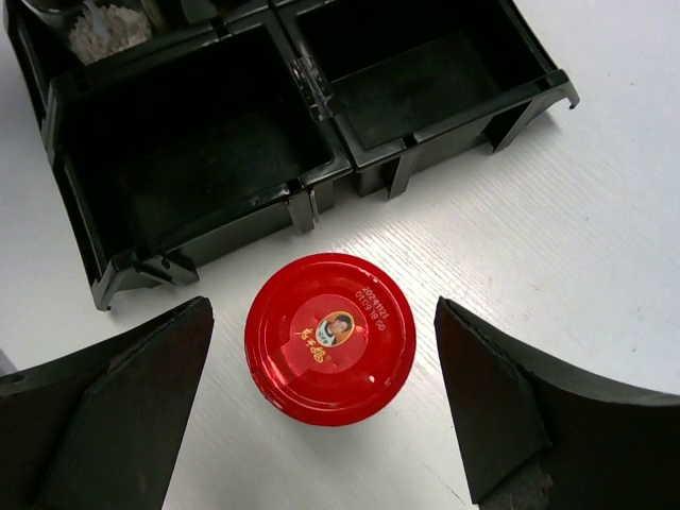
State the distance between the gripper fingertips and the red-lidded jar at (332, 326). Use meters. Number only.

0.012

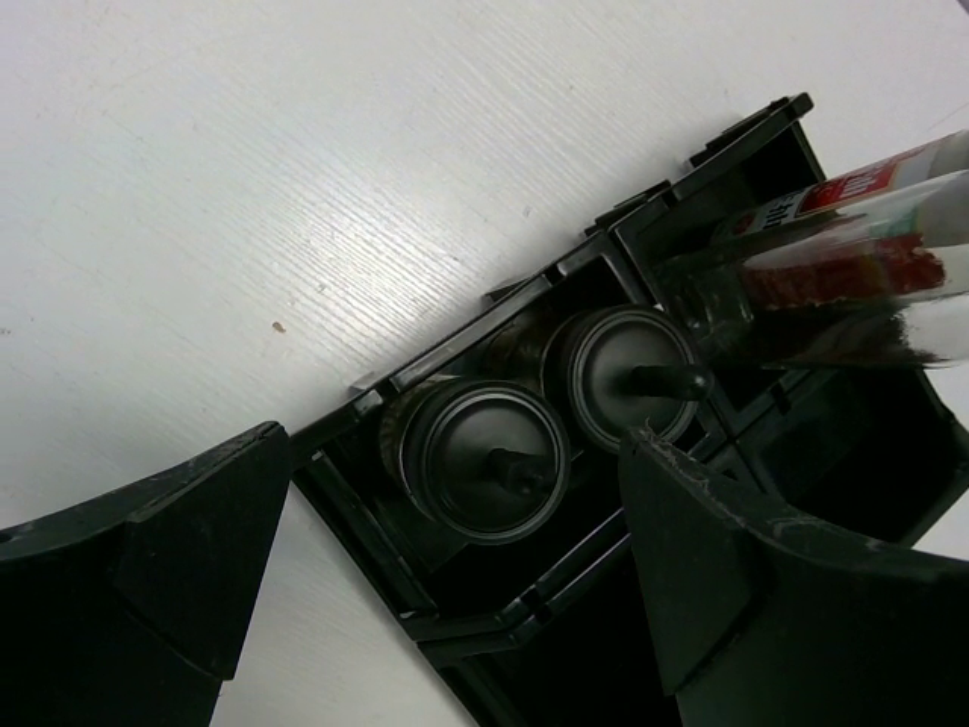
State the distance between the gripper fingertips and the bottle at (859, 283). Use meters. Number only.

0.211

